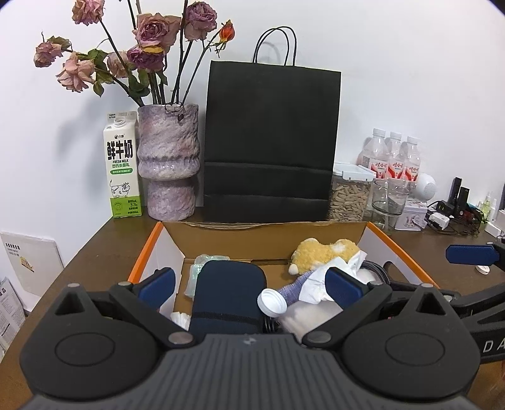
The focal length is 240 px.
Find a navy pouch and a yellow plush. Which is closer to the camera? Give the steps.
Navy pouch: at (230, 293), depth ≈ 21.9 cm
Yellow plush: at (322, 252), depth ≈ 30.4 cm
Comparison: 21.9 < 30.4
Answer: navy pouch
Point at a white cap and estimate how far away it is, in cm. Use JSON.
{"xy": [271, 303], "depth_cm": 21.1}
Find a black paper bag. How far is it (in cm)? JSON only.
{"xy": [271, 142], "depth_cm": 43.1}
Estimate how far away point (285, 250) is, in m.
0.358
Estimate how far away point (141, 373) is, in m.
0.041
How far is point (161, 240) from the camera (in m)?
0.297
